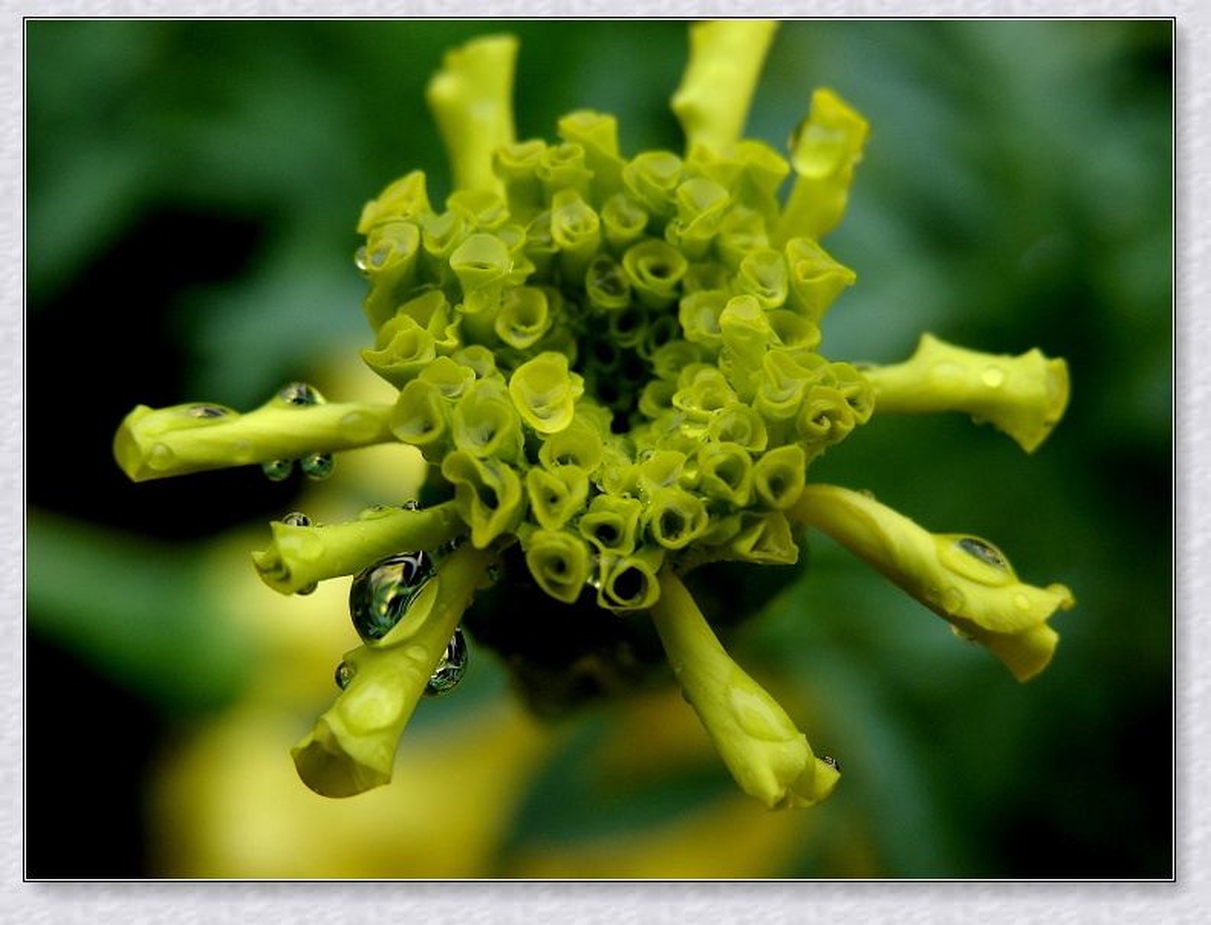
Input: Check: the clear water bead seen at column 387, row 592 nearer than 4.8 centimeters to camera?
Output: No
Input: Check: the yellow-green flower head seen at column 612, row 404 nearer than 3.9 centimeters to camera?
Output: No
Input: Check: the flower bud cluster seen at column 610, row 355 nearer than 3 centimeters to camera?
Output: No
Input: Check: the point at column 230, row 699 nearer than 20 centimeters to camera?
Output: Yes
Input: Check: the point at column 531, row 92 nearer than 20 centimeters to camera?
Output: Yes
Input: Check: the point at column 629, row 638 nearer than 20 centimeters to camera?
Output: Yes
